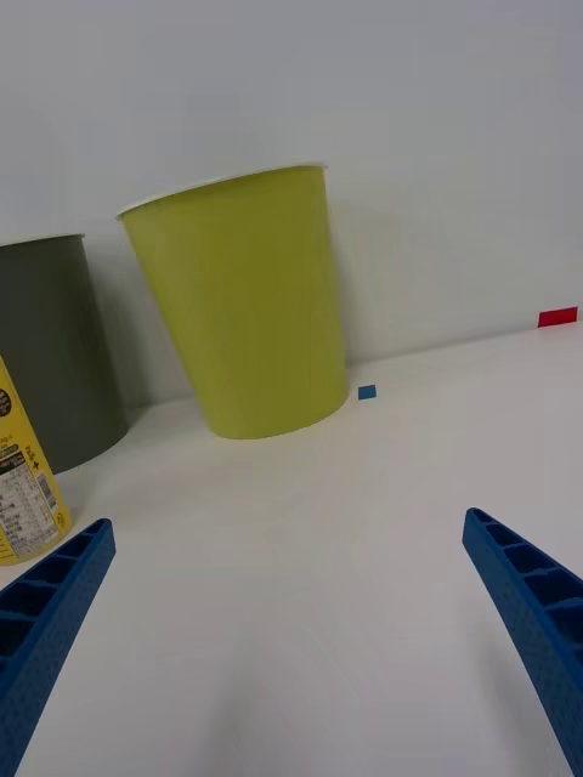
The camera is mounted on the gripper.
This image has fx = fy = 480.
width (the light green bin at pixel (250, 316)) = 173 millimetres
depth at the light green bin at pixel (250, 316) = 417 millimetres
